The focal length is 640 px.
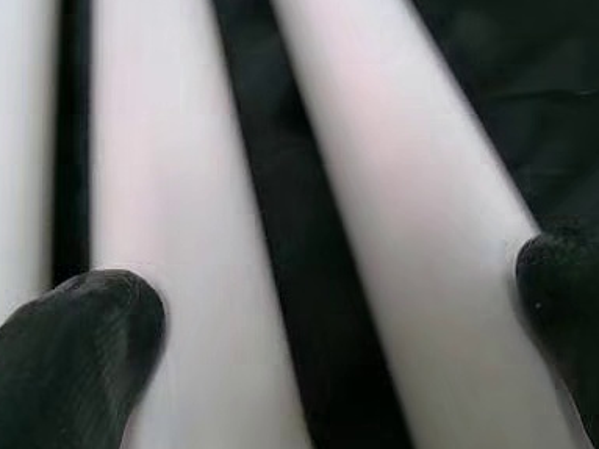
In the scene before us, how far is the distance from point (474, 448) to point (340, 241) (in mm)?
52

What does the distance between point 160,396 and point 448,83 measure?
0.088m

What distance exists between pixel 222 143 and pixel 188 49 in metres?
0.028

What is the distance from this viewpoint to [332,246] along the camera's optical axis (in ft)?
0.438

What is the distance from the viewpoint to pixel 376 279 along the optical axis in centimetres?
11.7

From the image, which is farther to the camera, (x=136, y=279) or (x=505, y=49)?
(x=505, y=49)

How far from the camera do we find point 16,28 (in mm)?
144

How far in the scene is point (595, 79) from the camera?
15.0cm

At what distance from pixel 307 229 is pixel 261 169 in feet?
0.061

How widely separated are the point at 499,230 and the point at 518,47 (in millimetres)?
72

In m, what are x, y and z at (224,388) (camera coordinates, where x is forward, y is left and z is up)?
(0.096, 0.011, -0.025)

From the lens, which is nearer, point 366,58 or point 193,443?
point 193,443

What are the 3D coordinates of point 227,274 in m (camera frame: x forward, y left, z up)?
(0.109, 0.012, -0.009)

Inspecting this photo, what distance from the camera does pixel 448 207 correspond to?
0.115 m

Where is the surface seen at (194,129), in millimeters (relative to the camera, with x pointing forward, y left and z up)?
(127, 21, 19)

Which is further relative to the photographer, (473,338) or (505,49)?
(505,49)

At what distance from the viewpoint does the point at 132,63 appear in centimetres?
13.7

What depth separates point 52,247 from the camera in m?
0.119

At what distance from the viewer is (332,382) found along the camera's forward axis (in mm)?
115

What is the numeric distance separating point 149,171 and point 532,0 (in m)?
0.123

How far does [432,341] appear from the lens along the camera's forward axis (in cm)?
10.4
